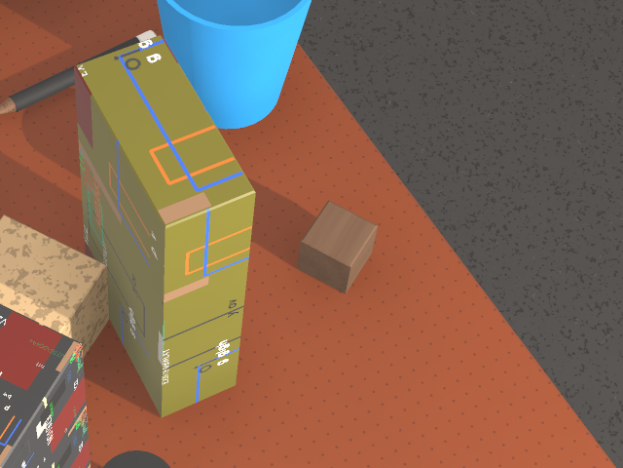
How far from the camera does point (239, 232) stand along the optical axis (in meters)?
0.710

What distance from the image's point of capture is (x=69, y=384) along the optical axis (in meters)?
0.624

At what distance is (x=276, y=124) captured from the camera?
3.053 ft

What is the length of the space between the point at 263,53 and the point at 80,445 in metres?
0.263

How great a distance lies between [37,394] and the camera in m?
0.602

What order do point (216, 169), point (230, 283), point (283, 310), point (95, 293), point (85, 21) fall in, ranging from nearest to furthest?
point (216, 169), point (230, 283), point (95, 293), point (283, 310), point (85, 21)

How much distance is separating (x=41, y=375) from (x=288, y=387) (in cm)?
25.6

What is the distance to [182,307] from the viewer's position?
0.741m

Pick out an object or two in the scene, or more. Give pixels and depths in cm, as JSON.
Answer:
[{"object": "cube", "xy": [336, 247], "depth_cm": 85.7}]

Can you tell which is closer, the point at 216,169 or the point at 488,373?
the point at 216,169

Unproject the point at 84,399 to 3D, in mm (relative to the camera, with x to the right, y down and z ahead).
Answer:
(-90, 65, 654)

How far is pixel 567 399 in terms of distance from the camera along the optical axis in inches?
63.51

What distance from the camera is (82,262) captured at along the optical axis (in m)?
0.808

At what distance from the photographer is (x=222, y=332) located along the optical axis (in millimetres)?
784

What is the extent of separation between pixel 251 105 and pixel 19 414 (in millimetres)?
346

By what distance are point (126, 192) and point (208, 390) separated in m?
0.154

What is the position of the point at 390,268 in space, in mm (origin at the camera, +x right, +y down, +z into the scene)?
(43, 19, 888)

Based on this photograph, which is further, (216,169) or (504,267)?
(504,267)
